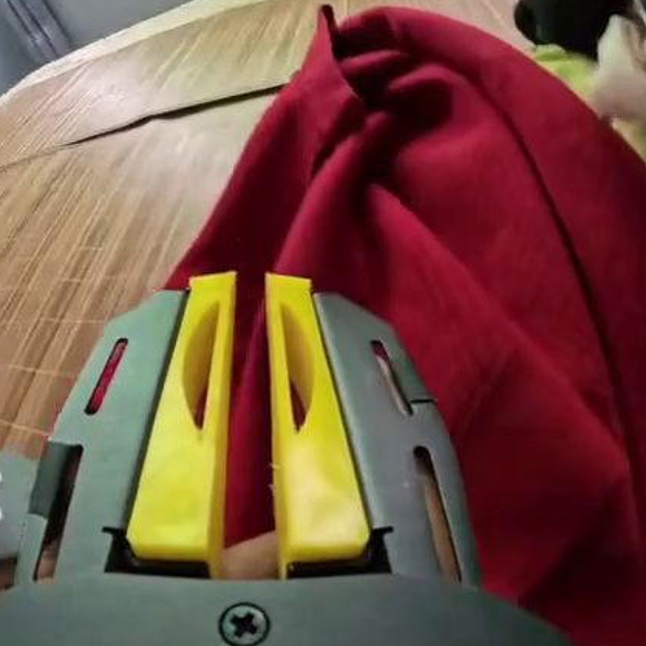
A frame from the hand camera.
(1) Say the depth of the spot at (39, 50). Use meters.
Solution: 1.841 m
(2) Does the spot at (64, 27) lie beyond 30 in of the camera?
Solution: yes
